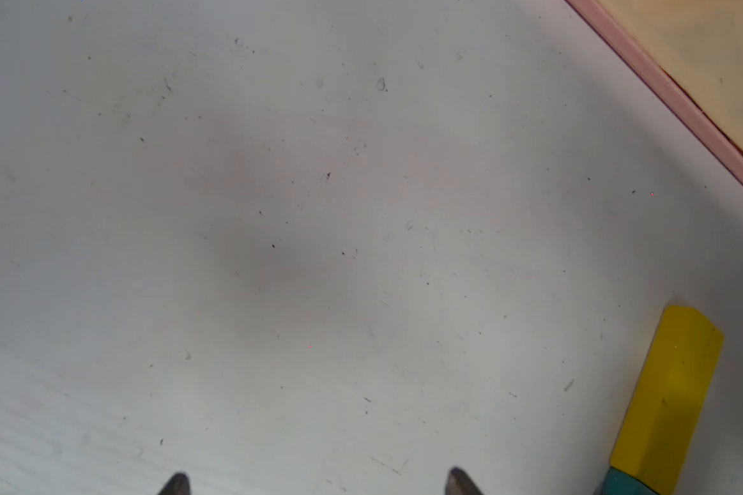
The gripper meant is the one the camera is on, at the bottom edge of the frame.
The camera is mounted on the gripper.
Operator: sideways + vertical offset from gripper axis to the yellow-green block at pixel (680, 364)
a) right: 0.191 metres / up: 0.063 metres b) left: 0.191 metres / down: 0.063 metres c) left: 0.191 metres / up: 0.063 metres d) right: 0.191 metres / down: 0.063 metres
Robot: d
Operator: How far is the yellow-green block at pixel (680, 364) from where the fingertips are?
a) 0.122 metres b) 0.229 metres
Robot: b
